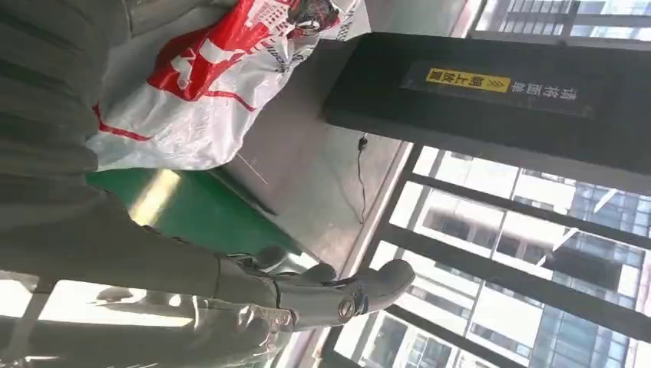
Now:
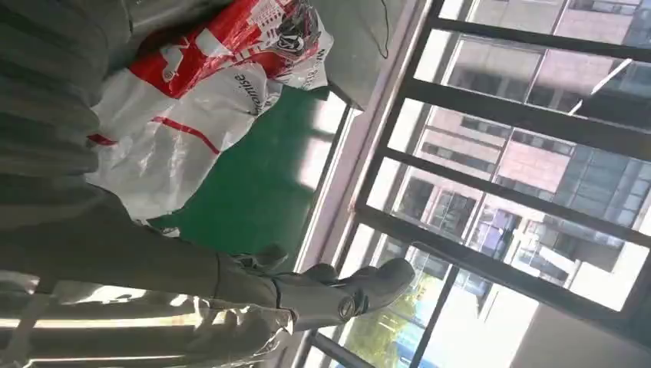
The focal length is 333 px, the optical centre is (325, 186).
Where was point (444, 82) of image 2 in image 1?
[418, 227]
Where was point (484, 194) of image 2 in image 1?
[459, 346]
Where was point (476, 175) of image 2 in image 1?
[451, 321]
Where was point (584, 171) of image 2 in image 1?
[558, 326]
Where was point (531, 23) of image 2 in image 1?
[492, 181]
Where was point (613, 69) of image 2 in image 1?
[567, 232]
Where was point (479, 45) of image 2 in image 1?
[449, 197]
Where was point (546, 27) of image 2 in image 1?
[506, 186]
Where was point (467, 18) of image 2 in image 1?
[436, 176]
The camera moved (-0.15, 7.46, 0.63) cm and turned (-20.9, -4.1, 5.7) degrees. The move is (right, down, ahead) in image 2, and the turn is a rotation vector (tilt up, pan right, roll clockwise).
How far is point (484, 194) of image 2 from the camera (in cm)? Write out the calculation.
Same point in image 1: (459, 346)
Lens distortion: small
Without the rotation = (459, 346) rotated by (20.9, 4.1, -5.7) degrees = (483, 203)
Disparity in y = 203 − 194 = 9 px, too small to triangulate
Depth by eye ≈ 267.8 cm
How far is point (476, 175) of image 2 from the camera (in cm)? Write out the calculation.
Same point in image 1: (451, 321)
Lens distortion: small
Without the rotation = (451, 321) rotated by (20.9, 4.1, -5.7) degrees = (476, 181)
Disparity in y = 181 − 175 = 6 px, too small to triangulate
Depth by eye ≈ 274.3 cm
